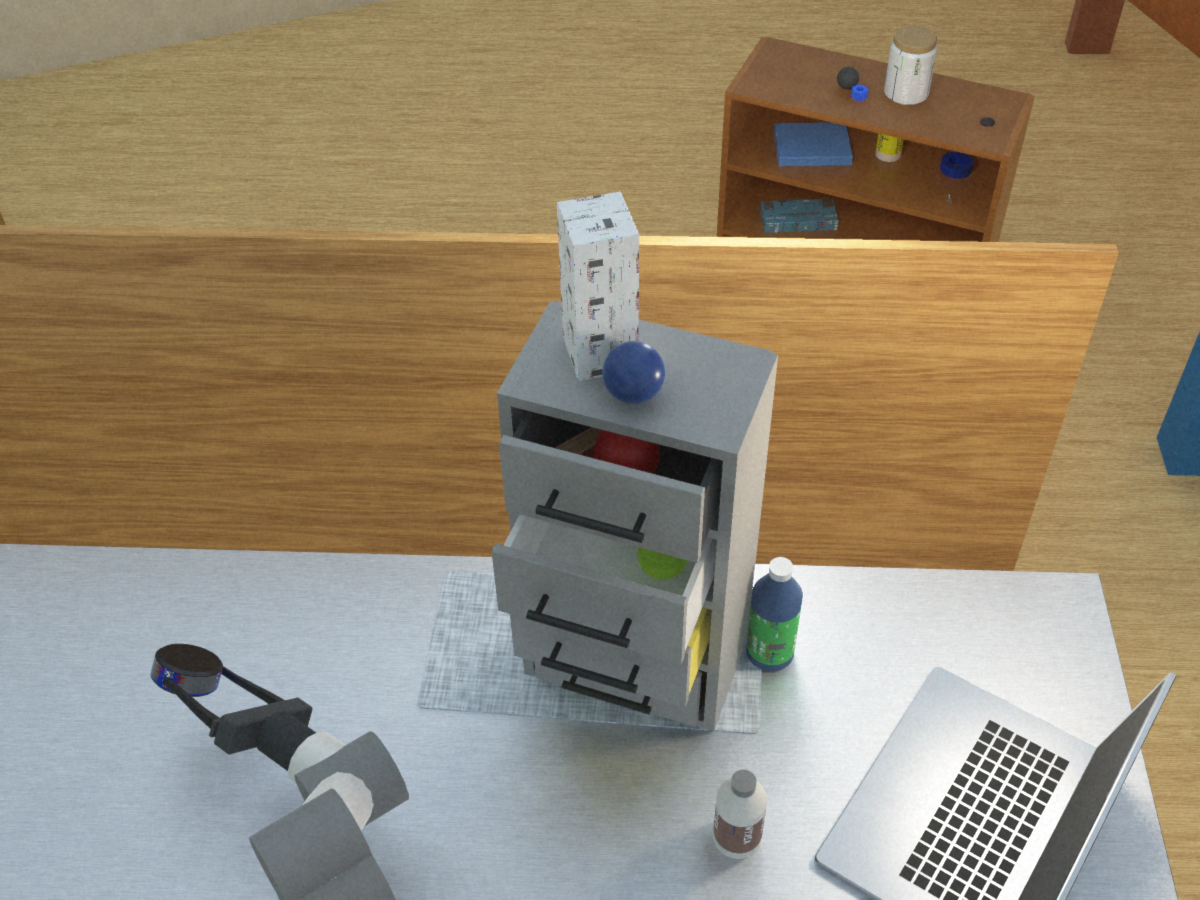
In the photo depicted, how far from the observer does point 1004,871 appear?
170.4 centimetres

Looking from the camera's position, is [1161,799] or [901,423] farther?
[1161,799]

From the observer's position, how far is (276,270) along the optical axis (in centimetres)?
209.9

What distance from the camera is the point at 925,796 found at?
1775 millimetres

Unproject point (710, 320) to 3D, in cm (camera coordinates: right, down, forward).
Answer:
(16.8, -19.7, 213.4)

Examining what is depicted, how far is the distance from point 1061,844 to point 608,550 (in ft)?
2.058

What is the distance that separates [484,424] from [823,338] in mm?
576

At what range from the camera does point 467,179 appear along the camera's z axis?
367.9cm

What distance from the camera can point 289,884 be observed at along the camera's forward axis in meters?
1.444

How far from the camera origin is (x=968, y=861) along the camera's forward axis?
171.4 cm

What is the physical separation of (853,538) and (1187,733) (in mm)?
705

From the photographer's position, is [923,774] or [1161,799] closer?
[923,774]

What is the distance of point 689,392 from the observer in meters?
1.514

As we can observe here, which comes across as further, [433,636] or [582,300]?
[433,636]

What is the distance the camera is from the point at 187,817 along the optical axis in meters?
1.783

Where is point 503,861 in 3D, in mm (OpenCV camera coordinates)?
(-119, 509, 1737)

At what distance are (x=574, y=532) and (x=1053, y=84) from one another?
2.804 metres
